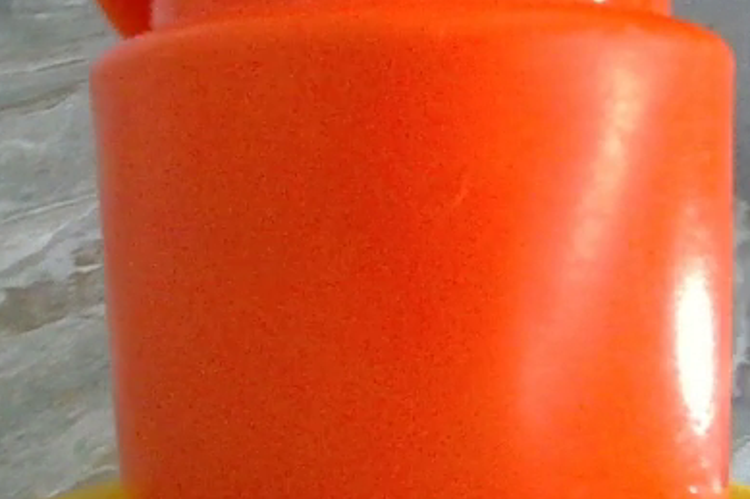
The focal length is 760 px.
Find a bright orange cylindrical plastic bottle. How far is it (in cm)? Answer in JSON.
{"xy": [415, 340], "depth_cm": 5.0}
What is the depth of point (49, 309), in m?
0.387
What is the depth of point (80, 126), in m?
0.457
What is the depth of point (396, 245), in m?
0.049
